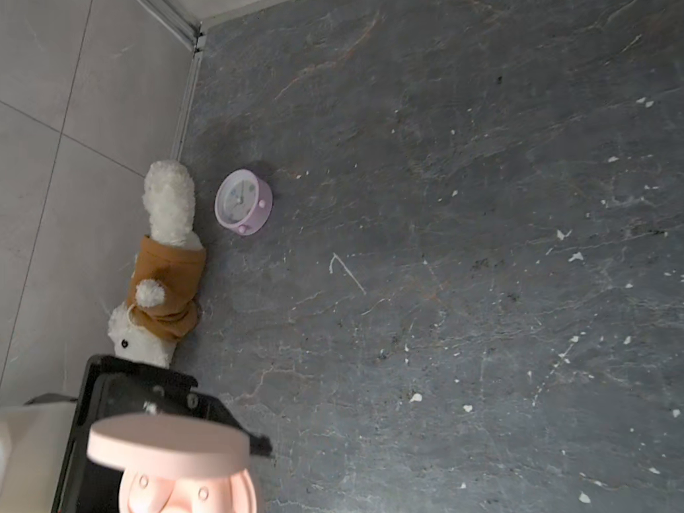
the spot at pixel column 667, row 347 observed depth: 0.43 metres
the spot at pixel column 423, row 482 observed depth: 0.47 metres
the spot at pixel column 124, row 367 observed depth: 0.20 metres
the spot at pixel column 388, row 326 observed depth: 0.53 metres
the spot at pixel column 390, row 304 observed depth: 0.54 metres
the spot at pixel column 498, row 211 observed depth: 0.52 metres
